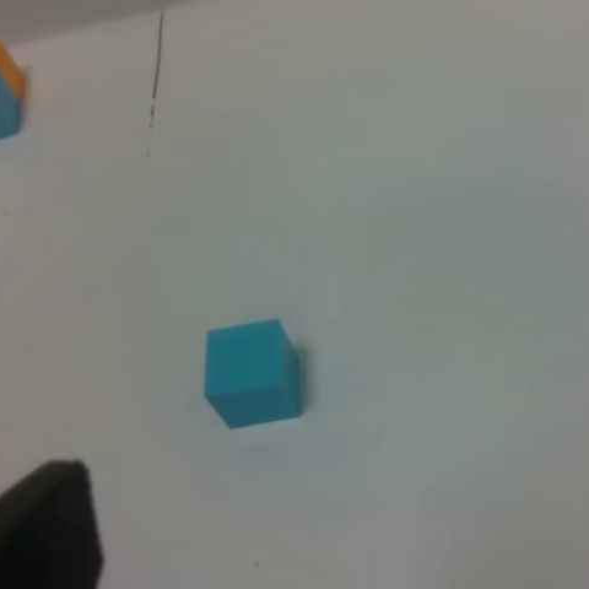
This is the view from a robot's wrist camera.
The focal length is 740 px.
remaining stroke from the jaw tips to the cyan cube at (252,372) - 24.7 cm
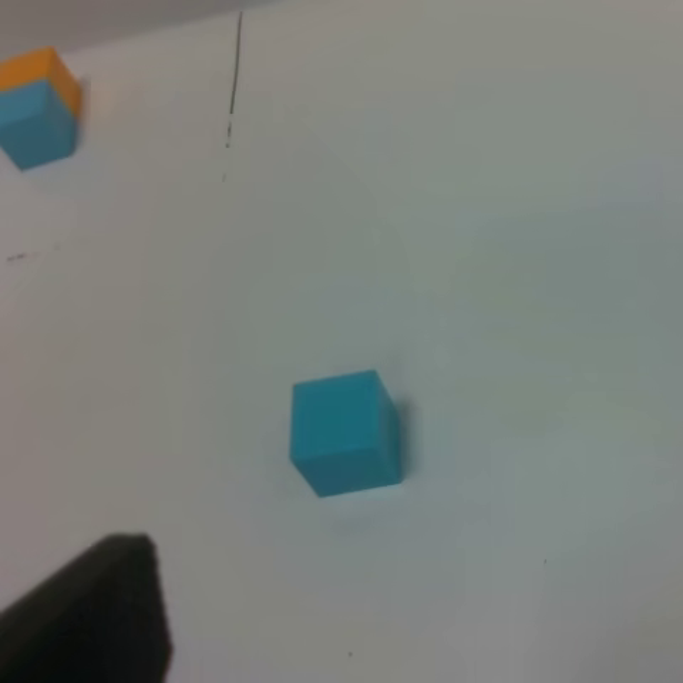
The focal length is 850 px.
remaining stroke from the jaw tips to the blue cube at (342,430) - 24.8 cm
